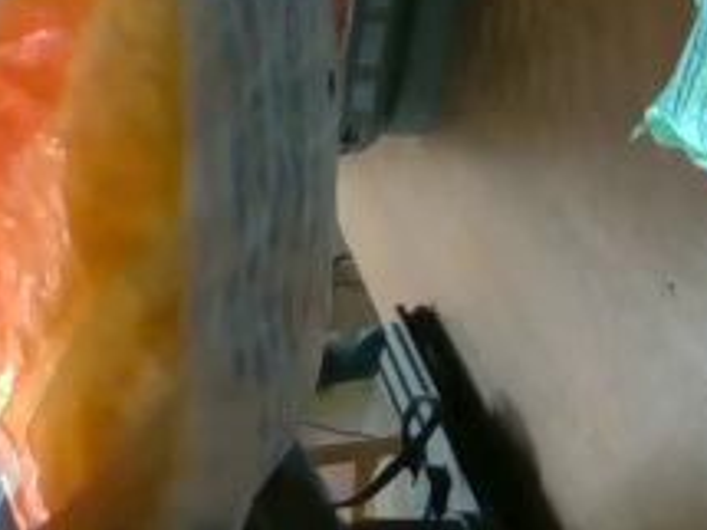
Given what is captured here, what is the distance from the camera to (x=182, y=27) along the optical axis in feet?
0.212

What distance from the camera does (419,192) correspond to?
73.6 centimetres

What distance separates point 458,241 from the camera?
26.57 inches

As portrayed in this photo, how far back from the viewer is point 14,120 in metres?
0.068

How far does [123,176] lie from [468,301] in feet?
1.958

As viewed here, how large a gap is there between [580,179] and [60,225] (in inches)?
19.03

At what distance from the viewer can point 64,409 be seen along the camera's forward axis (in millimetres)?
72

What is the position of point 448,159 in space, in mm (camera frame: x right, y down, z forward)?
(55, -66, 687)

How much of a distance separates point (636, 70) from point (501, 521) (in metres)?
0.254

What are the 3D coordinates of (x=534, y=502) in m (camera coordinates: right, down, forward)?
(0.085, 0.117, 0.576)

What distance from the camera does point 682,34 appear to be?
1.504 feet

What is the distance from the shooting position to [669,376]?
469 millimetres

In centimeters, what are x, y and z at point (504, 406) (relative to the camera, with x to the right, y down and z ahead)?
(7.6, 7.4, 60.9)

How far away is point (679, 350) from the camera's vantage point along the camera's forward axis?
462 millimetres

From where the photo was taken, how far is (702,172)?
448mm
